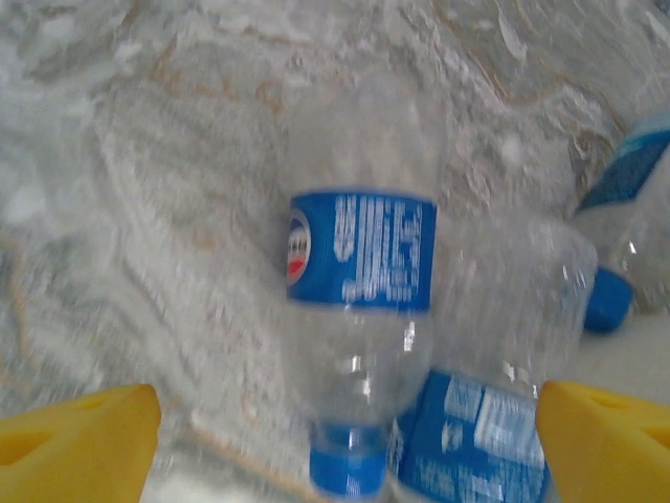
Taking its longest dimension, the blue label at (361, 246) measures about 5.4 cm.
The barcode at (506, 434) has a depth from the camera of 14.7 cm.
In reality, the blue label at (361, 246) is 3.8 cm wide.
